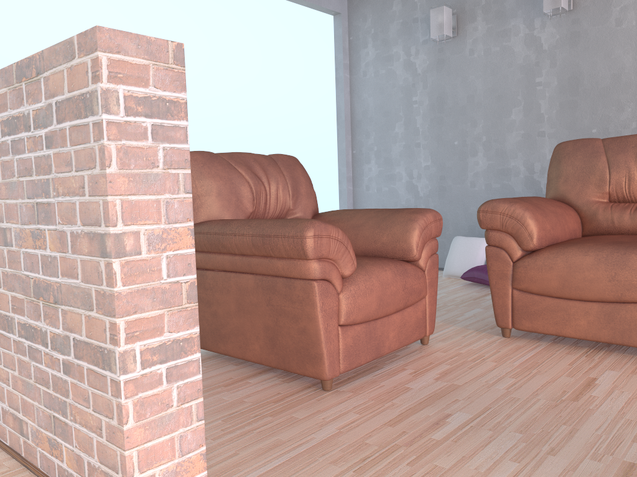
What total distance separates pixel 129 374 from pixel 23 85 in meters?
0.73

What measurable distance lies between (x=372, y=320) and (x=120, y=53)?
4.58 ft

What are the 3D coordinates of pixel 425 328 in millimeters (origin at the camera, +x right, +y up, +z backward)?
(480, -405, -2466)

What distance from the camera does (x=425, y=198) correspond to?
4770 mm

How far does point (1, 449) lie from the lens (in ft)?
5.30

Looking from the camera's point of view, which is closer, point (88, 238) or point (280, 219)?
point (88, 238)

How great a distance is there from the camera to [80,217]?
1.17 metres

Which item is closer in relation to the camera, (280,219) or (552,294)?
(280,219)

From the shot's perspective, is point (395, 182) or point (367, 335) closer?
point (367, 335)

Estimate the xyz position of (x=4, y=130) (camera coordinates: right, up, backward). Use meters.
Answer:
(-0.80, 0.27, -1.41)

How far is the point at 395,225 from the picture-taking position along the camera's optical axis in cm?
245

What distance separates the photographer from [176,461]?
1.23 meters

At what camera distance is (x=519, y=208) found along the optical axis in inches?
97.9

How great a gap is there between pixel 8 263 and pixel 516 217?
2.00 meters

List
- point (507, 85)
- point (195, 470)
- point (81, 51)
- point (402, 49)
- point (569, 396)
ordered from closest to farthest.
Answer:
point (81, 51) → point (195, 470) → point (569, 396) → point (507, 85) → point (402, 49)

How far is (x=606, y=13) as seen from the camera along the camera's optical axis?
3.72 metres

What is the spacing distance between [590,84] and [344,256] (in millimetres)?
2817

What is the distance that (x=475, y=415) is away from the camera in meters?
1.74

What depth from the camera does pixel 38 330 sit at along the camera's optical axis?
4.51 feet

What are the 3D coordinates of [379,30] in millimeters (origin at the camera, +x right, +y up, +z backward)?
(541, 1863, -4925)

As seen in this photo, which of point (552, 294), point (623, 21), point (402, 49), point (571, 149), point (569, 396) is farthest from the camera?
point (402, 49)

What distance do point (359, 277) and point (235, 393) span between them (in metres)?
0.62

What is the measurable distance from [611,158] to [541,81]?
139 centimetres
